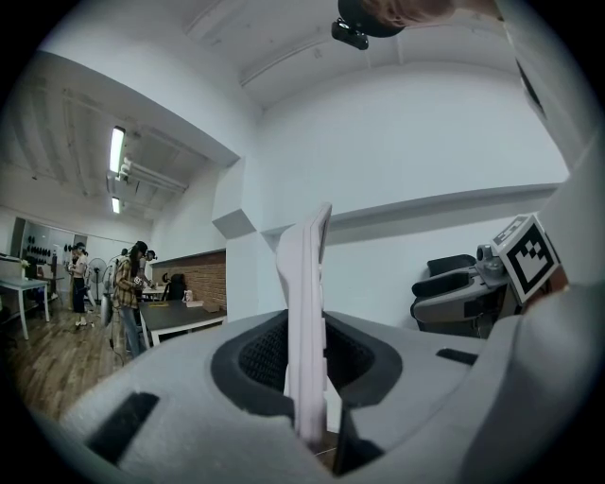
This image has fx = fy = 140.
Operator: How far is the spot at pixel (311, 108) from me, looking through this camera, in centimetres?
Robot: about 105.9 cm
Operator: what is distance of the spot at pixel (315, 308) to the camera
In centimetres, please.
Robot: about 8.0 cm
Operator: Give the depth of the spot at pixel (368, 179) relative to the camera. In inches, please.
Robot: about 29.2 in
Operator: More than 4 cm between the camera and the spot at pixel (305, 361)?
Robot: yes
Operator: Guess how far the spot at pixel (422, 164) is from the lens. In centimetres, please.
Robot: about 60.0 cm
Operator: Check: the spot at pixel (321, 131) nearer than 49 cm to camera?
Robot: no
